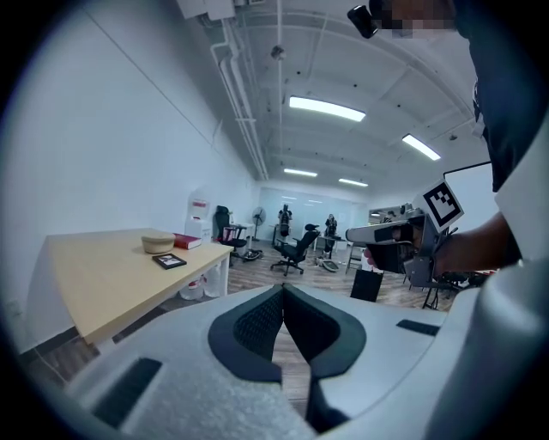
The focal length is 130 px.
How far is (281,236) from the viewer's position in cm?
465.0

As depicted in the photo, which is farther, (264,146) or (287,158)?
(287,158)

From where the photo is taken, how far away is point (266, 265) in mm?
2774

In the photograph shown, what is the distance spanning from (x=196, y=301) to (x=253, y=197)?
472.8cm

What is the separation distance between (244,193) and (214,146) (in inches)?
91.75

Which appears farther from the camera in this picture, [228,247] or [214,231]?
[214,231]

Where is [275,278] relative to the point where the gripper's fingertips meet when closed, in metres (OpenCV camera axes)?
(-0.055, 0.960, 2.087)

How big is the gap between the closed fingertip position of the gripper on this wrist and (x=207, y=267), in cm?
69.2

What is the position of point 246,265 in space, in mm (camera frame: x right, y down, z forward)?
(-665, 922, 2593)

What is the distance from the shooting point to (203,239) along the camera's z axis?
5.780 ft

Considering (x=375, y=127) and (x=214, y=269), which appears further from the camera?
(x=375, y=127)

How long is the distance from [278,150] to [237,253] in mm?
4017

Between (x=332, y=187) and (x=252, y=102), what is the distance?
4.564 m

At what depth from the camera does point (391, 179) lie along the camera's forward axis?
4.326m

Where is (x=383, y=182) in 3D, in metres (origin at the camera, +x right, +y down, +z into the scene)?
(4.681, -1.712, 4.710)

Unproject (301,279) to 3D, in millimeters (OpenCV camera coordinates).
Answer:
(427, 1086, 2261)

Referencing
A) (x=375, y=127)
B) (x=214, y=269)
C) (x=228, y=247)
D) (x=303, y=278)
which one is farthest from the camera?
(x=375, y=127)

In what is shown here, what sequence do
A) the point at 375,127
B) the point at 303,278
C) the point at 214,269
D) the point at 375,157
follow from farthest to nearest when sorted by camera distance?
the point at 375,157 > the point at 375,127 > the point at 303,278 > the point at 214,269

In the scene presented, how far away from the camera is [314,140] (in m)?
3.875

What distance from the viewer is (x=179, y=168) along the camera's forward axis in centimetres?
136.2

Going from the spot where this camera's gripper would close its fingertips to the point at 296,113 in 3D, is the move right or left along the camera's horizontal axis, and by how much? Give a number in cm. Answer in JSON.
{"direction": "right", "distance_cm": 45.9}

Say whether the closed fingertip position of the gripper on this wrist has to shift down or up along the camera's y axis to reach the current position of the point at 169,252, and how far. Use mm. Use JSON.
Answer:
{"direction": "down", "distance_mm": 130}

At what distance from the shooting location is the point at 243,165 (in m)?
3.777

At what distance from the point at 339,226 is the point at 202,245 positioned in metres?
5.479

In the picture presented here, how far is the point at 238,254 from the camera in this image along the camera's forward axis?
290.6cm

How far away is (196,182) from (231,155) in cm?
142.1

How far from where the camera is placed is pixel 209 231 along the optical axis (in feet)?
6.282
